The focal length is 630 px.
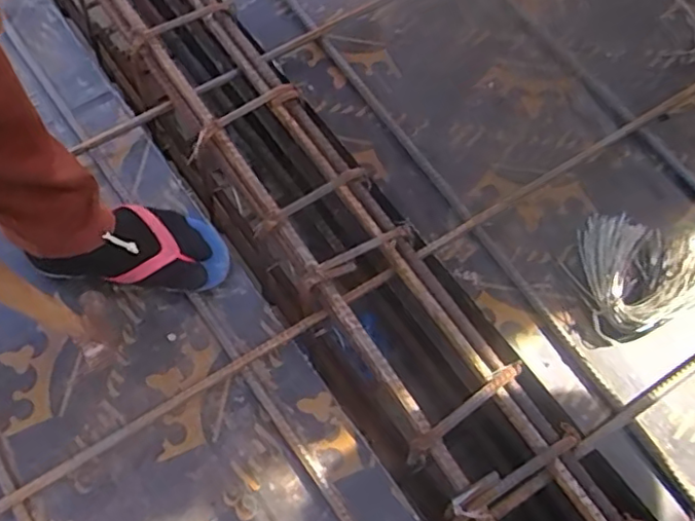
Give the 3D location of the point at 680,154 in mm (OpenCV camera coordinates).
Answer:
(436, -139, 856)

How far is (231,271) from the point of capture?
77.0cm

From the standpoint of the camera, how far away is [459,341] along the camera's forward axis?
2.333 ft

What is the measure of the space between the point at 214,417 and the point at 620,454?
448 millimetres

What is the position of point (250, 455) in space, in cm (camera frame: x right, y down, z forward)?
(-10.7, 21.5, 68.4)

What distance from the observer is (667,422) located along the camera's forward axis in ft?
2.365

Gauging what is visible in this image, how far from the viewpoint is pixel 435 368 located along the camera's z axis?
0.887 m

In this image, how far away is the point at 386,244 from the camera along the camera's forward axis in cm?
75.2

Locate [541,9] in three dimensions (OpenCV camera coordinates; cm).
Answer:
(28.6, -37.1, 96.0)

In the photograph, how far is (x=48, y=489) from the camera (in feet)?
2.141

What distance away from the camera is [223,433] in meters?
0.694

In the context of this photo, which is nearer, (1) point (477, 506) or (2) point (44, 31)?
(1) point (477, 506)

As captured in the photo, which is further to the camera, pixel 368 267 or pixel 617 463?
pixel 368 267

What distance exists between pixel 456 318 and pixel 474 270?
9.6 cm

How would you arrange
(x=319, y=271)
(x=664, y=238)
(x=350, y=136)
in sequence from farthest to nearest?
(x=350, y=136) > (x=664, y=238) > (x=319, y=271)

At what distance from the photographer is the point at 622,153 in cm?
85.5

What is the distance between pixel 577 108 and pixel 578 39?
14.2 cm

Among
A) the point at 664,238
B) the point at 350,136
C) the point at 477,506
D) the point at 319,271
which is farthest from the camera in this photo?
the point at 350,136

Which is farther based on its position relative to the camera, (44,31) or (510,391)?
(44,31)

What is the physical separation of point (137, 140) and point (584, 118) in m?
0.607

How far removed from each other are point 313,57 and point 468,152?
10.26 inches

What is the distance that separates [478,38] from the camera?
3.135 ft

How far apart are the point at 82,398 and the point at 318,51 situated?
56.4 centimetres
